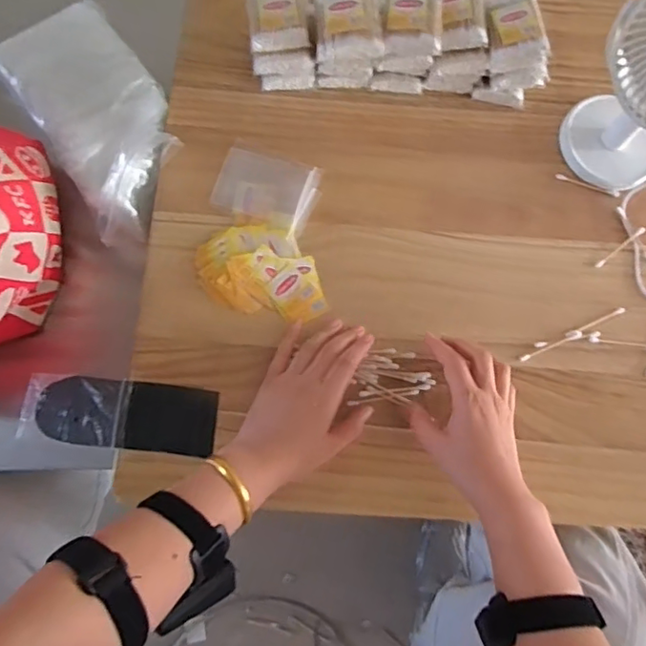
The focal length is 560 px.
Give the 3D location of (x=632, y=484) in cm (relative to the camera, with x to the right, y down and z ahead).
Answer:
(30.4, 15.8, 53.9)

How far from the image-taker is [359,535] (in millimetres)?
1052

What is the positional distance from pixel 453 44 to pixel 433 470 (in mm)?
426

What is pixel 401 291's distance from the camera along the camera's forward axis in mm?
596

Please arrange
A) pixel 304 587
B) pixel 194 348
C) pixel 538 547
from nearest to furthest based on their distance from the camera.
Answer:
pixel 538 547 → pixel 194 348 → pixel 304 587

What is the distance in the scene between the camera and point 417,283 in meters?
0.598

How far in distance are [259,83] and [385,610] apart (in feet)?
2.868

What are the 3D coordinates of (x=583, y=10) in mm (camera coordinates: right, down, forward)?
(323, -386, 673)

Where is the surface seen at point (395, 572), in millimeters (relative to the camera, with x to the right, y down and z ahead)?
(131, 445, 1009)

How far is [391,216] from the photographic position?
61.2 cm

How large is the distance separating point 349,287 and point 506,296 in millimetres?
170

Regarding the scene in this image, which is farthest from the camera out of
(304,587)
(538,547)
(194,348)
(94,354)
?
(304,587)

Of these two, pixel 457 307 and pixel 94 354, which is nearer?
pixel 457 307

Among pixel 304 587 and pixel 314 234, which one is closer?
pixel 314 234

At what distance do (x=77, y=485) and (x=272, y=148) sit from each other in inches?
18.90

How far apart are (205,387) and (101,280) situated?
0.238 meters

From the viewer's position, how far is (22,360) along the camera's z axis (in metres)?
0.694

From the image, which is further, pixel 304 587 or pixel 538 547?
pixel 304 587

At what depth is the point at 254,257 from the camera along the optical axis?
0.578 m

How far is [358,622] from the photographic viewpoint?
39.82 inches

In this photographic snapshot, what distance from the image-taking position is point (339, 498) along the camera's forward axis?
0.538 m

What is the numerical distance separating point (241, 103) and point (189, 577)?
474mm

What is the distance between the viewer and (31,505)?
66.4cm
